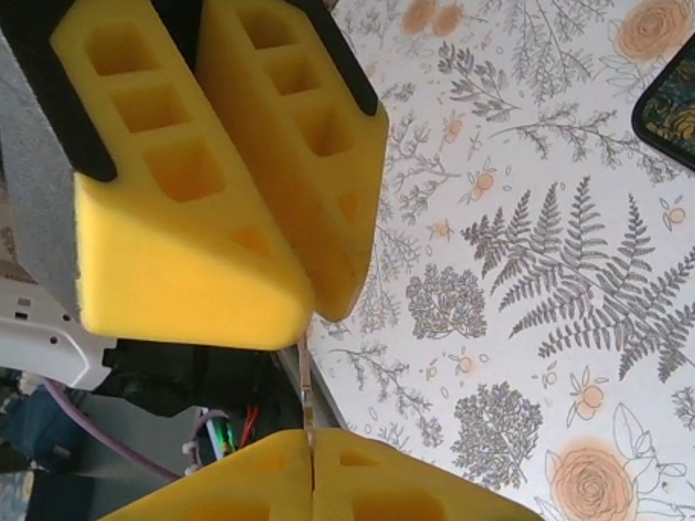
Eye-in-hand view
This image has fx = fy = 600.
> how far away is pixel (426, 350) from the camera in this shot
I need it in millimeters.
403 mm
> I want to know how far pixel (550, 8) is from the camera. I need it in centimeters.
40.4 cm
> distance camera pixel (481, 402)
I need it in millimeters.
361 mm
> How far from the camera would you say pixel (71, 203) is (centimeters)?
8.3 cm
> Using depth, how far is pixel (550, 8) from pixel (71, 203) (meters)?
0.401 m
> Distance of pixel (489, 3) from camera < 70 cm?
Yes
